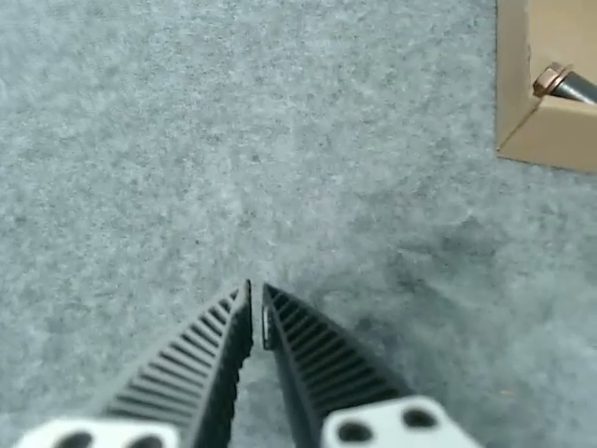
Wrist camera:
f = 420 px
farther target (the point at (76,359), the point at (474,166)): the point at (474,166)
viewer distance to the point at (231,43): 0.243 m
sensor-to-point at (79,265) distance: 0.182 m
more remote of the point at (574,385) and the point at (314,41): the point at (314,41)
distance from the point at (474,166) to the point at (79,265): 0.187 m
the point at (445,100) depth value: 0.224 m
